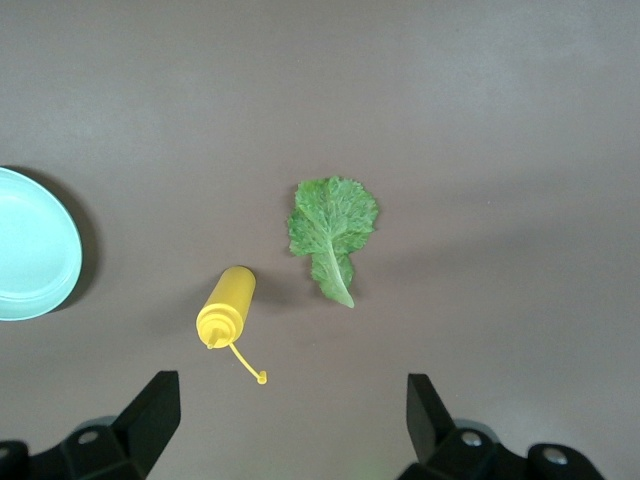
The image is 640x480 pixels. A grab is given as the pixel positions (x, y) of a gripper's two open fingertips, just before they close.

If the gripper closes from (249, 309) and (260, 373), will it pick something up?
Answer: No

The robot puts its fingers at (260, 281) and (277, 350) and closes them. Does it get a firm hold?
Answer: No

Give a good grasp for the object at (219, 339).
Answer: [[191, 306], [252, 329]]

